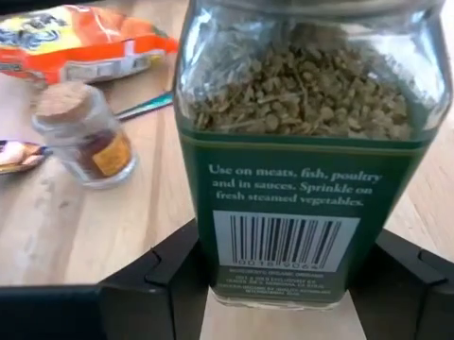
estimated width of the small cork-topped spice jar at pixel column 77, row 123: 0.04 m
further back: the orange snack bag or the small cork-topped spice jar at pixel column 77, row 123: The orange snack bag
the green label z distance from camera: 0.06 m
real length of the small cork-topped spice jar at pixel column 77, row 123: 0.06 m
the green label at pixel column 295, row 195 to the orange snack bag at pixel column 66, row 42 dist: 0.22 m
